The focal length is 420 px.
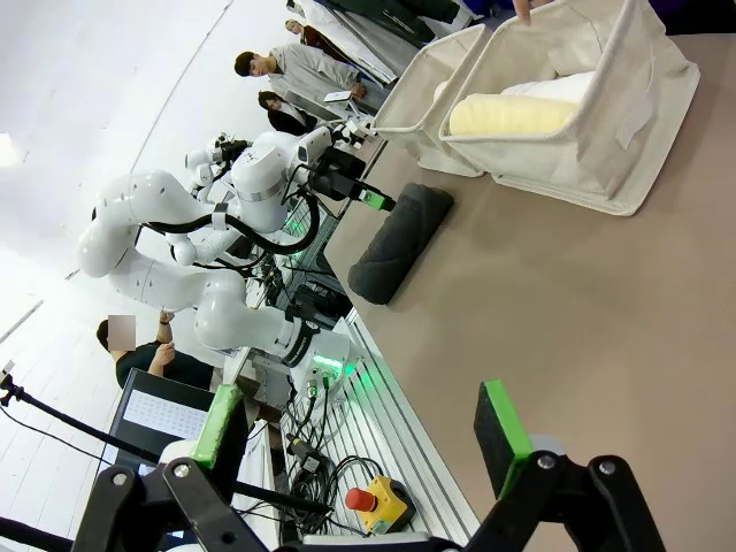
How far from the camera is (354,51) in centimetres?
201.6

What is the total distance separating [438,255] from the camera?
0.637 m

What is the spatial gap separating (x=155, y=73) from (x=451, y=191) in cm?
496.0

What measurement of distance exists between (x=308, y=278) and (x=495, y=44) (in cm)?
177.4

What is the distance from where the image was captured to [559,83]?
0.423m

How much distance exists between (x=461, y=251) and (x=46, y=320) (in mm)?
4228

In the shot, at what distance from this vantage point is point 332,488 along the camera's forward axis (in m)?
0.843

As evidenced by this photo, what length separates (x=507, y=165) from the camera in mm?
463

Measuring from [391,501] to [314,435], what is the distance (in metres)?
0.466

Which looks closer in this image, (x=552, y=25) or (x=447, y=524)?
(x=552, y=25)

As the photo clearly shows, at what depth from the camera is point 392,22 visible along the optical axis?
1.734 metres

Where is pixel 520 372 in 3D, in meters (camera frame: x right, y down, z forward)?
(0.154, 0.089, 0.399)

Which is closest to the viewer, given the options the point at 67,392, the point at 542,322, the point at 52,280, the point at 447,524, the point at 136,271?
the point at 542,322

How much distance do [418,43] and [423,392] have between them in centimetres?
183.4

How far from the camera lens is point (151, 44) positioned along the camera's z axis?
3.969 meters

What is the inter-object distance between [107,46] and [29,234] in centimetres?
242.7

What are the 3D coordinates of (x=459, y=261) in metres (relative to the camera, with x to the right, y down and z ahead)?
(0.128, -0.032, 0.581)

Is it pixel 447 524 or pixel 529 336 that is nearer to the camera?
pixel 529 336

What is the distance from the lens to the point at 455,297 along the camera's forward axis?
0.552 meters

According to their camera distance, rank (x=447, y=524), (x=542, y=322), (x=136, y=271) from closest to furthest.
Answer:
(x=542, y=322) → (x=447, y=524) → (x=136, y=271)

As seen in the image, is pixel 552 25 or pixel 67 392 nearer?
pixel 552 25

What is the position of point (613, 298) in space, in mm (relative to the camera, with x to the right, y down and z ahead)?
(223, 13, 336)

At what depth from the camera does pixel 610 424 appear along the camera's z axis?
0.286m
